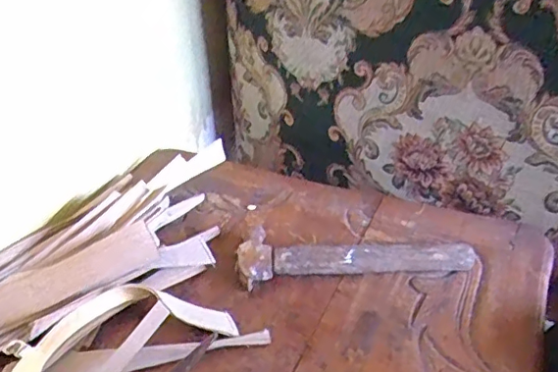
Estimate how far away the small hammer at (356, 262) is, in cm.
50.7
